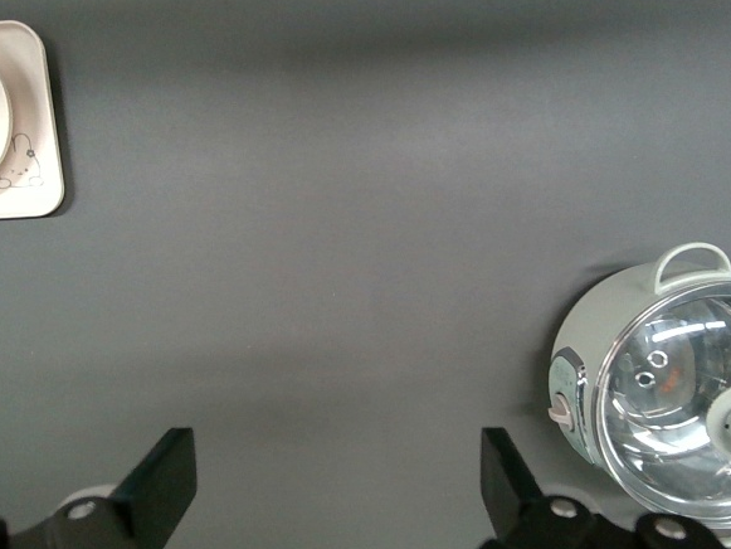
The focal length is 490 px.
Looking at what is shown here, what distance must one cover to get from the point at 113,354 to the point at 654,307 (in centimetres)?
61.3

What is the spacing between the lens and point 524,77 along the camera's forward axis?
551mm

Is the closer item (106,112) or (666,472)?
(666,472)

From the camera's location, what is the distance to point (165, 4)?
55.1 centimetres

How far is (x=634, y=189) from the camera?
0.565 meters

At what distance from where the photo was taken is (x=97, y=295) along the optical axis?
0.601 m

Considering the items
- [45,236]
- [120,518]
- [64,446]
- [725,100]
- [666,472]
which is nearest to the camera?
[120,518]

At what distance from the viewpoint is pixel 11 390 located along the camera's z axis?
0.622 meters

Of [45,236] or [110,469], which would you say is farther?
[110,469]

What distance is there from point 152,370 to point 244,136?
1.033 ft

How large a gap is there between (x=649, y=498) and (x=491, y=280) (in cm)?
26.9

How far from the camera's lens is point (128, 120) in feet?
1.872

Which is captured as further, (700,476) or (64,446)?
(64,446)

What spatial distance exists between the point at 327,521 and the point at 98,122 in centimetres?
57.6

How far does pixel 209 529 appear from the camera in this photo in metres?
0.643

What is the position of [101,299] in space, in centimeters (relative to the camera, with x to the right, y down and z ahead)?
(-33.0, 3.1, 60.2)

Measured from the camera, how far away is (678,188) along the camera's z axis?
0.563 metres

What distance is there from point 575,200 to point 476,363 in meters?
0.226

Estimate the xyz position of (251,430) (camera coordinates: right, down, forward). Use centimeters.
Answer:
(-14.7, 19.9, 62.1)

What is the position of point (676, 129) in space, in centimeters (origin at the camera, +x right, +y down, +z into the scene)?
(35.5, -16.6, 55.4)

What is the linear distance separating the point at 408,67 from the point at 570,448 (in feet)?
1.657

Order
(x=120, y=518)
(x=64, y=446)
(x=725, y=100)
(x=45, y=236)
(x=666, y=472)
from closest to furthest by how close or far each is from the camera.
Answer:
(x=120, y=518) < (x=666, y=472) < (x=725, y=100) < (x=45, y=236) < (x=64, y=446)

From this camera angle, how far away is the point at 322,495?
63.1 cm
